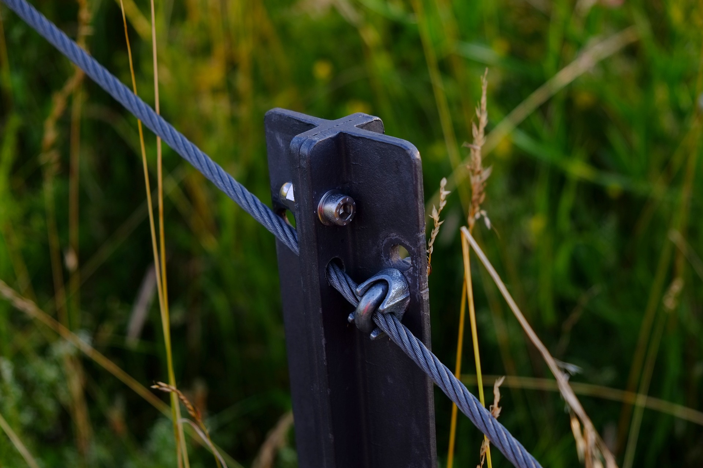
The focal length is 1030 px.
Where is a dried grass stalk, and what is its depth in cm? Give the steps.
Position in the image: (478, 160)
Opposite edges: (472, 230), (486, 69)
Size in the image = sqrt((486 - 472)^2 + (230 - 69)^2) = 162 px
Actual size ≈ 7.2 cm
Distance from the camera = focal length * actual size / size in the image = 1030 * 7.2 / 162 = 45.8 cm
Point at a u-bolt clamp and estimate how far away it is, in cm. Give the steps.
Position in the image: (380, 300)
Opposite edges: (359, 328), (401, 273)
Size in the image = sqrt((401 - 359)^2 + (328 - 273)^2) = 69 px
Actual size ≈ 2.5 cm
Distance from the camera = focal length * actual size / size in the image = 1030 * 2.5 / 69 = 37.3 cm
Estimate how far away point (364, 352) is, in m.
0.391
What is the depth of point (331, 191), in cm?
36.8
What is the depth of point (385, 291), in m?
0.364
